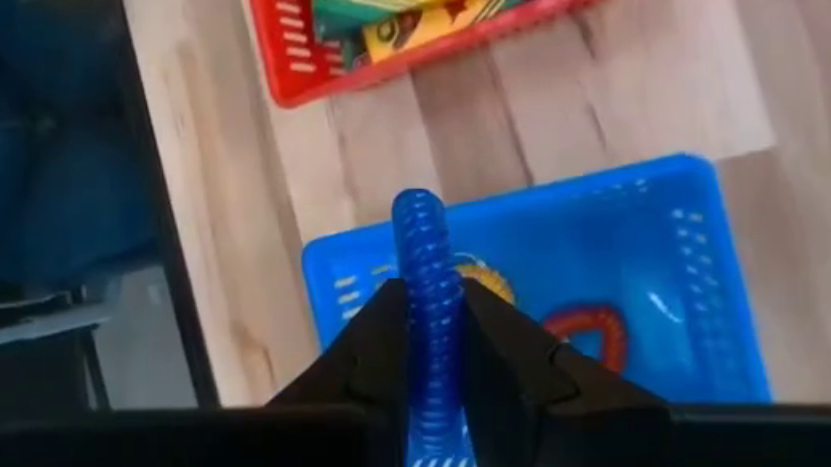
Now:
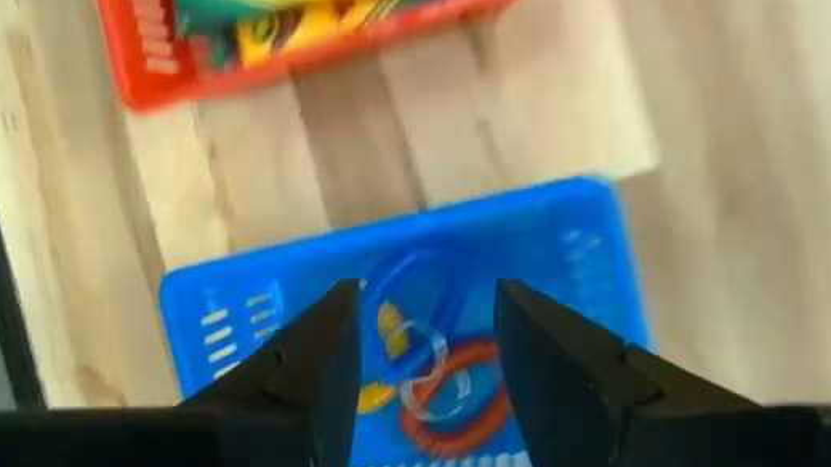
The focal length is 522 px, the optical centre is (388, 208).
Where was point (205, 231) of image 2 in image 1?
[337, 207]
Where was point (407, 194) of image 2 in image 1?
[516, 172]
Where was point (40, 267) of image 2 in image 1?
[203, 240]
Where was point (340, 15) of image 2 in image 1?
[453, 14]
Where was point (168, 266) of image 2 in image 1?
[306, 237]
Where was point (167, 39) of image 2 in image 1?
[306, 44]
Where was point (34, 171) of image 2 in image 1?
[198, 160]
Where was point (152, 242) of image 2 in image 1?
[291, 219]
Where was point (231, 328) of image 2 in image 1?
[359, 292]
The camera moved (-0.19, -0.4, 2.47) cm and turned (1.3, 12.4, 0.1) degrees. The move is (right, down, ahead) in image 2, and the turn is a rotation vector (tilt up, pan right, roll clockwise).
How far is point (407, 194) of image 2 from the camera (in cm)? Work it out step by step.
In image 1: (516, 172)
Lens distortion: small
With the camera's turn undone = (516, 172) rotated by (-1.3, -12.4, -0.1) degrees = (400, 185)
Parallax in y = 185 - 194 = -9 px, too small to triangulate
Depth ≈ 21.9 cm
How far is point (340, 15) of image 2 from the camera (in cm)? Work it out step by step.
In image 1: (453, 14)
Lens distortion: small
With the camera's turn undone = (453, 14) rotated by (-1.3, -12.4, -0.1) degrees = (339, 28)
Parallax in y = 28 - 15 = 13 px
Pixels from centre = 28 - 208 = -180 px
Depth = (focal length × move down - pixels from centre × move ahead) / parallax = (522 × (-0.4) - (-180) × 2.47) / 13 = (-208.8 - (-444.6)) / 13 = 235.8 / 13 = 18.1 cm
